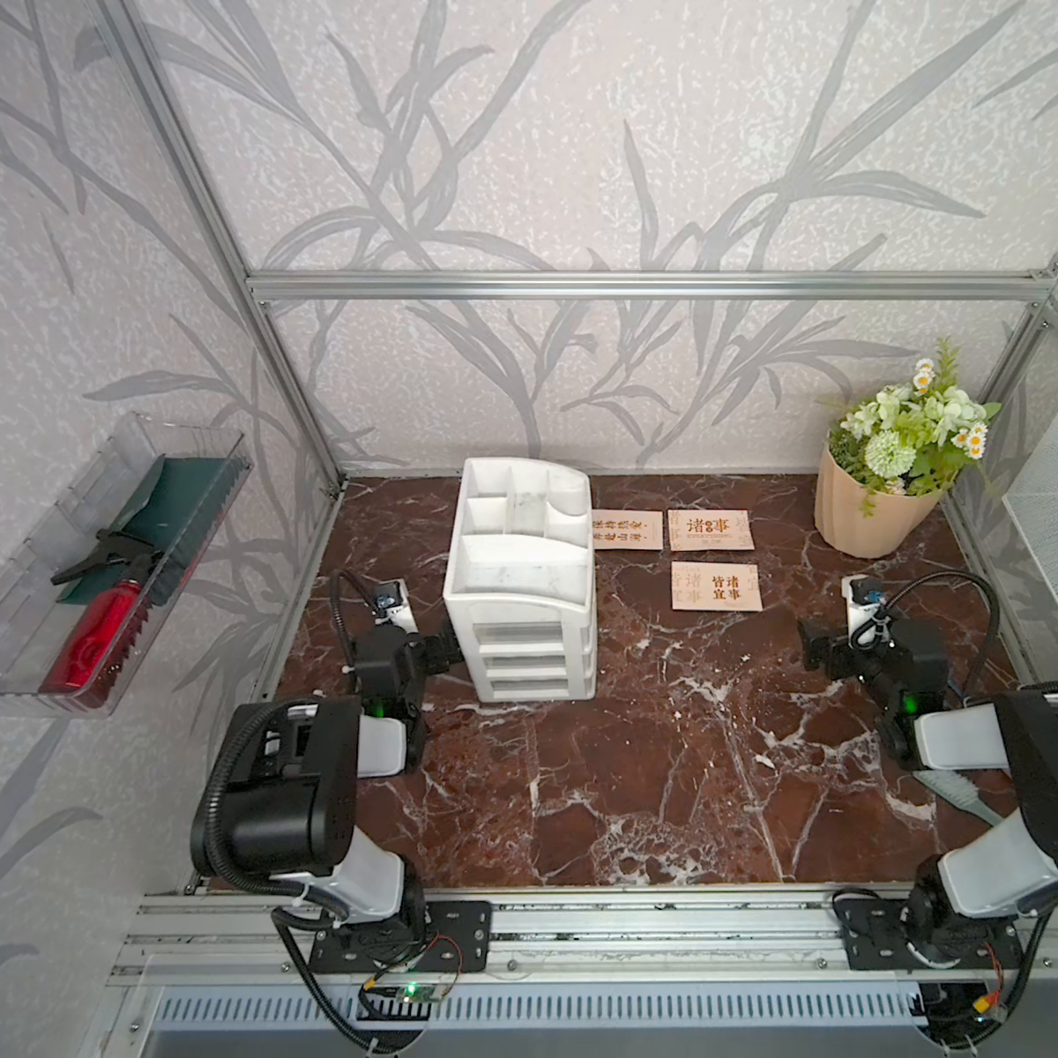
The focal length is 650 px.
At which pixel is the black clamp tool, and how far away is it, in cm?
(141, 556), 66.7 cm
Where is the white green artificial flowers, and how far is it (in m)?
(914, 437), 0.842 m
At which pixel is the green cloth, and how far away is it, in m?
(173, 512), 0.744 m
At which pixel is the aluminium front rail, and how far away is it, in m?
(751, 937), 0.763 m
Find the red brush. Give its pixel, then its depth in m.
(98, 651), 0.591 m
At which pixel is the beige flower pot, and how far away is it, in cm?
(843, 525), 103.9 cm
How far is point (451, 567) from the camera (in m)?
0.771
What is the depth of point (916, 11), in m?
0.734
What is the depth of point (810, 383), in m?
1.136
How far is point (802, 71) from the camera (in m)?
0.777
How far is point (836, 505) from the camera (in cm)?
104.1
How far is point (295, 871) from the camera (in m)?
0.456
